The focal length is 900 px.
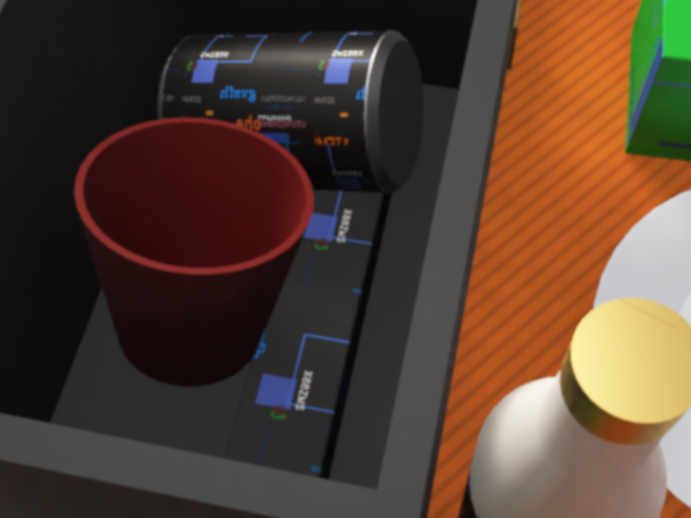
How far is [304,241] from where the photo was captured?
1.440 ft

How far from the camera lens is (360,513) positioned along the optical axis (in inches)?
9.73

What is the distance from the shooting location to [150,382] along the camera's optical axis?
44.7cm

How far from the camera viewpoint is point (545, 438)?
238 millimetres

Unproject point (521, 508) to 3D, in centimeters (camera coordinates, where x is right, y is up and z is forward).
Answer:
(5.1, -7.3, 26.1)

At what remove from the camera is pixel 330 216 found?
0.445 metres

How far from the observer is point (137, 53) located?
18.45 inches

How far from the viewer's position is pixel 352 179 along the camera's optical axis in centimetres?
40.6

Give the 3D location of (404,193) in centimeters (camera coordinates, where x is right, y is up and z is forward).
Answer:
(3.2, 3.6, 49.0)

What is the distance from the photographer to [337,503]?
249 mm

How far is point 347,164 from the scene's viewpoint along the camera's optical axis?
15.67 inches
